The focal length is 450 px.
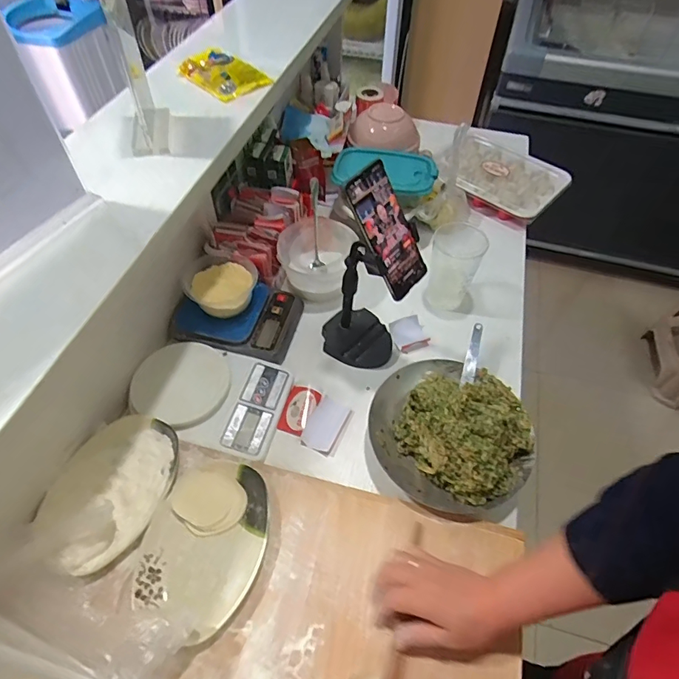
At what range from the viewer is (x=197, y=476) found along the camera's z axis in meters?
0.58

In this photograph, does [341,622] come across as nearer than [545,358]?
Yes

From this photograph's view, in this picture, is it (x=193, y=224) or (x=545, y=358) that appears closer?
(x=193, y=224)

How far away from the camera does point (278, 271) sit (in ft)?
2.68

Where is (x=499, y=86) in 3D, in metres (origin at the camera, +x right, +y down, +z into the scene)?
(0.558, -0.883, 1.577)

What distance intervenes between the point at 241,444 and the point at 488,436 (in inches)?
13.08

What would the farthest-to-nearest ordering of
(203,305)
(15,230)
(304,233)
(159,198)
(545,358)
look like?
1. (545,358)
2. (304,233)
3. (203,305)
4. (159,198)
5. (15,230)

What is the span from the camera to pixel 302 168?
92.5 cm

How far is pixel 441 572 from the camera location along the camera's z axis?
503mm

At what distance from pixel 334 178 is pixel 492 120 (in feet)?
3.84

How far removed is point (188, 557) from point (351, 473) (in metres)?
0.23

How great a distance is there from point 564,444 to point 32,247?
68.77 inches

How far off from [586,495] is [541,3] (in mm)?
1792

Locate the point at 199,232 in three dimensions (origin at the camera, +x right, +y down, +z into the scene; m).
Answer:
(-0.243, -0.185, 0.782)

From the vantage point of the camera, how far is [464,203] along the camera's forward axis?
95.2cm

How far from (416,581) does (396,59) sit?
2.05 meters

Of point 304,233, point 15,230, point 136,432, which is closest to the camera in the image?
point 15,230

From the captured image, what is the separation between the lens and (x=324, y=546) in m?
0.55

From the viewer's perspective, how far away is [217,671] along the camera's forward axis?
47.6 cm

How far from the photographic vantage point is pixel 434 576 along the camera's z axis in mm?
496

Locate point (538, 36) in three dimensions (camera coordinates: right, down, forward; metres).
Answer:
(0.676, -1.031, 1.539)

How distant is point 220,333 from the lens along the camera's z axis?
0.72 m

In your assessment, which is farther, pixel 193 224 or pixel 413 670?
pixel 193 224
